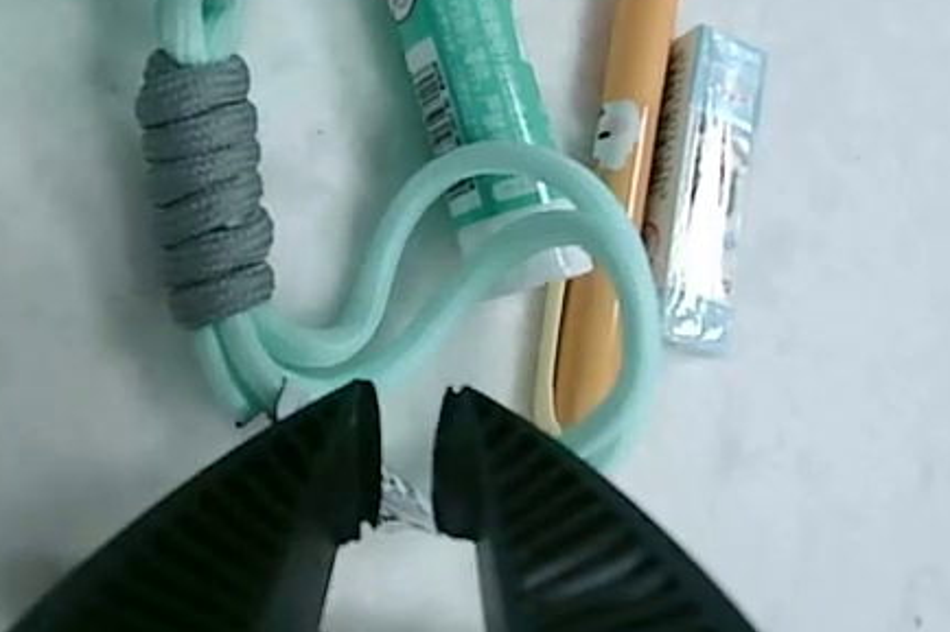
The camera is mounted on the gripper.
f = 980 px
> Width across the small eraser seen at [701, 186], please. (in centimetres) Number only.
1.6
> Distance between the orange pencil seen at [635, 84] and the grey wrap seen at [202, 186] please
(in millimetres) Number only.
85
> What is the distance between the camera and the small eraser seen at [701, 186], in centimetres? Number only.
17.3
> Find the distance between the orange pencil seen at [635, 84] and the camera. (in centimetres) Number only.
17.5
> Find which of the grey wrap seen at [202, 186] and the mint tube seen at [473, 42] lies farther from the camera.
mint tube
